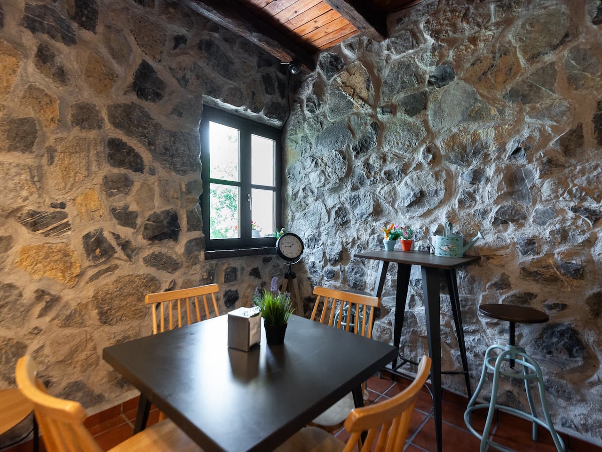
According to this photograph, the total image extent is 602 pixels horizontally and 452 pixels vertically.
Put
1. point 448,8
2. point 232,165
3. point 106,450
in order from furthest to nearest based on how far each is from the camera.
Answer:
1. point 232,165
2. point 448,8
3. point 106,450

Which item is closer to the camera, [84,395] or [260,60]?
[84,395]

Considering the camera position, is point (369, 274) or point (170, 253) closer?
point (170, 253)

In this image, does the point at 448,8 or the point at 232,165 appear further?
the point at 232,165

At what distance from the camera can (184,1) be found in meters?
2.06

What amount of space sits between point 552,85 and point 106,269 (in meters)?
2.71

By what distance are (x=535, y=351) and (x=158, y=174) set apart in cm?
247

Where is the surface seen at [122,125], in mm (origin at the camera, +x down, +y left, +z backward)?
(-605, 1086, -1837)

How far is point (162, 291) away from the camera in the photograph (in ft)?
6.70

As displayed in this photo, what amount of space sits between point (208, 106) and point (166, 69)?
42 cm

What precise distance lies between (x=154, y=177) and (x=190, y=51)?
95 cm

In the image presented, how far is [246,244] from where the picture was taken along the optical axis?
2.70 metres

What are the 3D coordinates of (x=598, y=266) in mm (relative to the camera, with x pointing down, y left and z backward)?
(205, -1495, -1636)

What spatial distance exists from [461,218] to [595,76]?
94cm

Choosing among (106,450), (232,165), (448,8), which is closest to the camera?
(106,450)

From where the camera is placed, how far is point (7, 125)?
1449 millimetres

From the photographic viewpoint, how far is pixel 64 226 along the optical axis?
1.62 metres

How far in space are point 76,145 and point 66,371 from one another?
4.02 ft

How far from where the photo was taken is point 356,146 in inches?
98.1

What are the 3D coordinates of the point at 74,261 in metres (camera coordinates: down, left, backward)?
(0.19, 1.24, -1.65)

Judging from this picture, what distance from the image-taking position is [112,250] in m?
1.80

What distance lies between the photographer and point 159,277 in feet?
6.59

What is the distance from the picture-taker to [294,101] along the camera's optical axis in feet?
9.50
